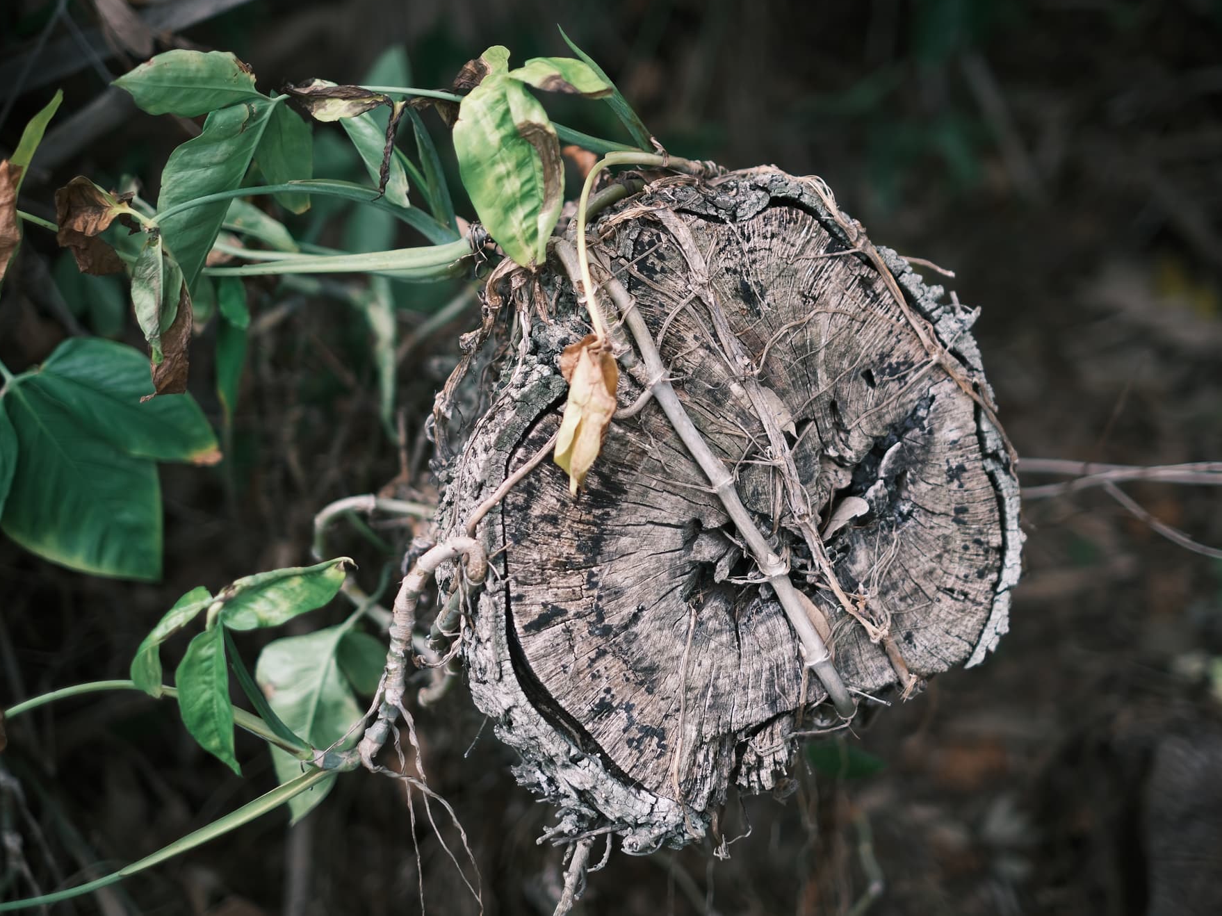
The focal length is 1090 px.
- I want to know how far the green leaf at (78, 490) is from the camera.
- roughly 363 mm
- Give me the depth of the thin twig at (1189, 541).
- roughly 438 mm
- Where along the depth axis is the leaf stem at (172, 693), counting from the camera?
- roughly 306 mm
